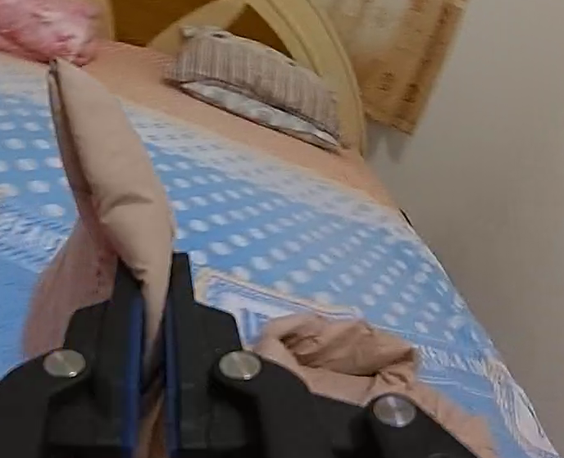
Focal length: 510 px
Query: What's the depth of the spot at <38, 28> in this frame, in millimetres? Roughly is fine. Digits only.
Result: 1036
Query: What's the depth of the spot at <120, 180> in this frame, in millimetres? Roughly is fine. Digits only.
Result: 106
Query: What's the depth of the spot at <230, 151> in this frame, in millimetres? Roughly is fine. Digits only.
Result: 1158
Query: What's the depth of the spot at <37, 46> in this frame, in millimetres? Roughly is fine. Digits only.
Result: 1047
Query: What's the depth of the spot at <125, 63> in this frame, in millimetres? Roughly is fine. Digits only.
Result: 1389
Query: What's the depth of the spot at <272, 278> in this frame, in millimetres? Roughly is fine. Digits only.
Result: 764
